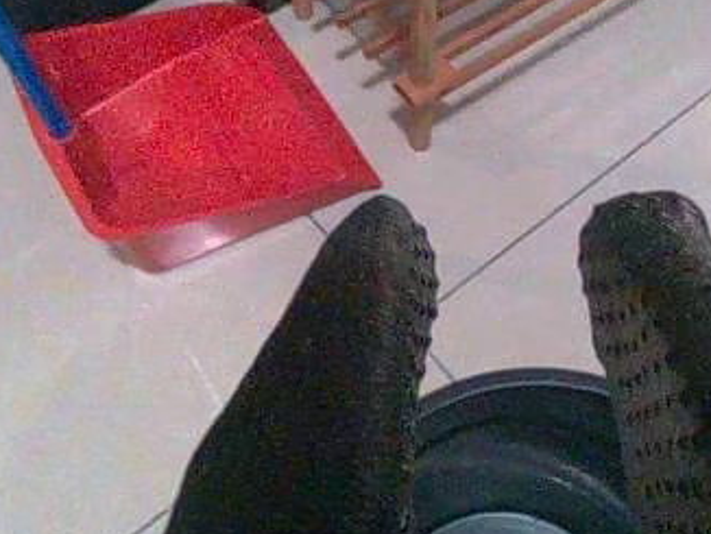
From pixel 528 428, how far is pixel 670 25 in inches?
20.15

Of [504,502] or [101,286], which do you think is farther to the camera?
[101,286]

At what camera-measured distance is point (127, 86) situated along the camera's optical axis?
2.824 ft

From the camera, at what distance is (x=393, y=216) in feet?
0.33

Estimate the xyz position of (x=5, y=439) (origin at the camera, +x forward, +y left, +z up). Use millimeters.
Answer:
(743, 273, -133)

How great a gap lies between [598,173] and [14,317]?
0.53 meters

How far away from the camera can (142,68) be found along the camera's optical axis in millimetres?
861

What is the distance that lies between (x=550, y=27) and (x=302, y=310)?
0.76 metres

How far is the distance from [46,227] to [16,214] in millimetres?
33

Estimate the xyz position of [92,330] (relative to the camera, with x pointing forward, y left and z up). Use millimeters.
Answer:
(777, 218, -51)

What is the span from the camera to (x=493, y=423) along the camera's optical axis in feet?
1.85

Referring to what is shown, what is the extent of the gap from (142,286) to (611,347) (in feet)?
2.40

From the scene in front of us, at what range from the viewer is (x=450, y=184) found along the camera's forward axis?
0.81 meters

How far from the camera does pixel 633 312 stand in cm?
8.2

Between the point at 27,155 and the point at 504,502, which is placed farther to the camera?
the point at 27,155

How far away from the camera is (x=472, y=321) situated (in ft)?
2.48

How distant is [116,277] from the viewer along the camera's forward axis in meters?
0.79

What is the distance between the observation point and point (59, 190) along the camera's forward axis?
84.0cm

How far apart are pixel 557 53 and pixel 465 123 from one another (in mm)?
127

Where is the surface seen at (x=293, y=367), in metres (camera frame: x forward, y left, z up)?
(0.072, 0.005, -0.008)

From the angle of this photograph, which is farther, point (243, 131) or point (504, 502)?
point (243, 131)
